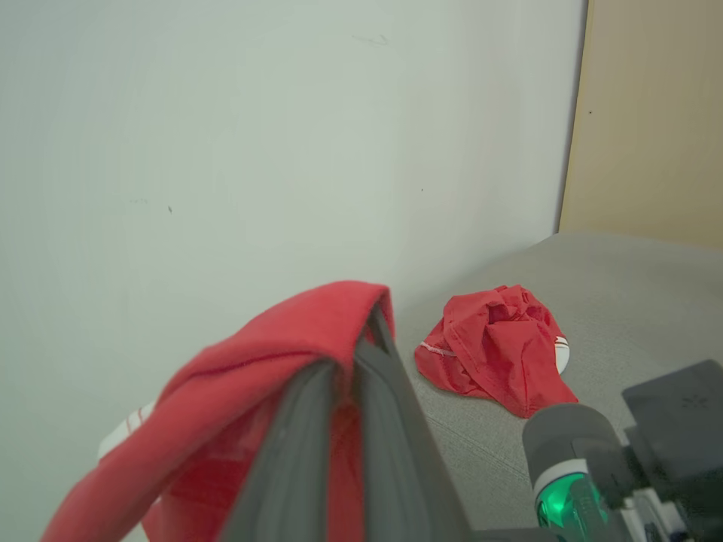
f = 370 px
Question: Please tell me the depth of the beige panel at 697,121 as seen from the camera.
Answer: 108 cm

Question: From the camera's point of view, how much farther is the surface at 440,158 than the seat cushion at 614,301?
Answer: 21 cm

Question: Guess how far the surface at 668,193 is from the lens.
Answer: 118 cm

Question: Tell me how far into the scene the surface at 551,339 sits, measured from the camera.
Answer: 52 cm

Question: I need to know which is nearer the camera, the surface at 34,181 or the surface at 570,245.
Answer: the surface at 34,181

